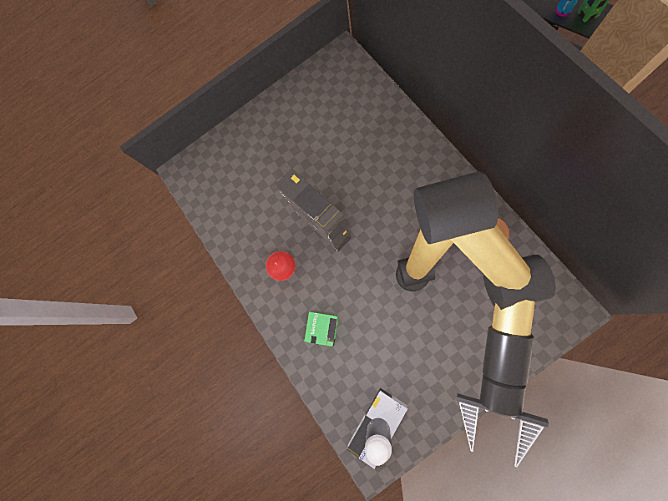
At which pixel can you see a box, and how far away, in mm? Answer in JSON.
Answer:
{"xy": [321, 329], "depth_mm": 903}

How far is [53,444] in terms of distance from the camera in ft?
6.19

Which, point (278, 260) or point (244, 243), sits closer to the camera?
point (278, 260)

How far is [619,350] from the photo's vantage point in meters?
1.62

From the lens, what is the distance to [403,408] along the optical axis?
0.83m

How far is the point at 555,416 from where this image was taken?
40.11 inches

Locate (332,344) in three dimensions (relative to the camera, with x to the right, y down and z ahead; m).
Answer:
(-0.003, 0.237, 0.892)

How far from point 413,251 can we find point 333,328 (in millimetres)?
374

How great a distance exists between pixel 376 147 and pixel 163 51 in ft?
6.70

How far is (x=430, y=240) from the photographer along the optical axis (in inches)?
15.17

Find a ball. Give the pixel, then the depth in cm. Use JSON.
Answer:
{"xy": [377, 452], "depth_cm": 65.9}

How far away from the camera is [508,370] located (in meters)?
0.49

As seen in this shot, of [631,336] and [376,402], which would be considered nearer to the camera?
[376,402]

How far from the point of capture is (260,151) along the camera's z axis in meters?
1.06

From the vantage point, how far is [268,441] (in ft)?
5.73

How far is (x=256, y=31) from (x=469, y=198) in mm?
2382

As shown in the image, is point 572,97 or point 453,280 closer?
point 572,97

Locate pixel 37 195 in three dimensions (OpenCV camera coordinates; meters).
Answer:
(-1.851, -0.342, 2.208)

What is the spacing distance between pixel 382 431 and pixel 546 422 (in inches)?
13.47
